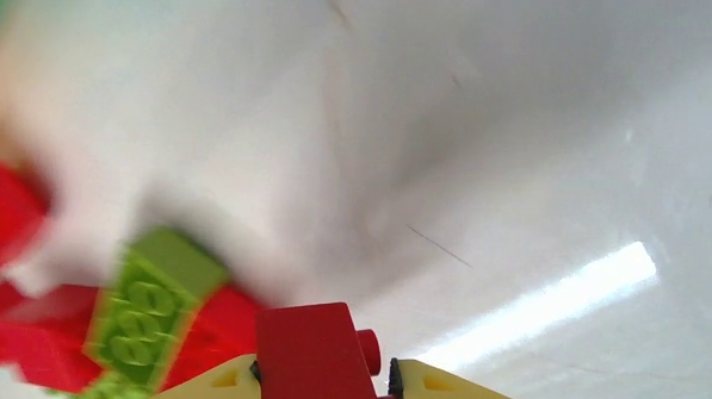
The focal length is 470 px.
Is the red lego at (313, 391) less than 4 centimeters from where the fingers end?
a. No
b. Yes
b
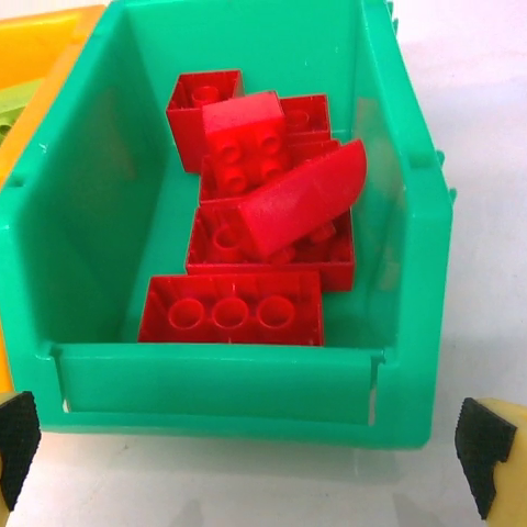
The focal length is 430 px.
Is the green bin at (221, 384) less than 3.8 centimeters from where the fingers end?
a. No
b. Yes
b
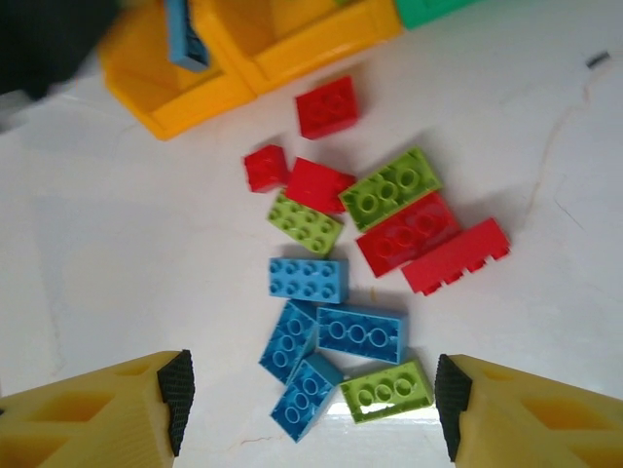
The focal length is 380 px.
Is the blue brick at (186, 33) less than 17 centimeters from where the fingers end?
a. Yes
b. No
b
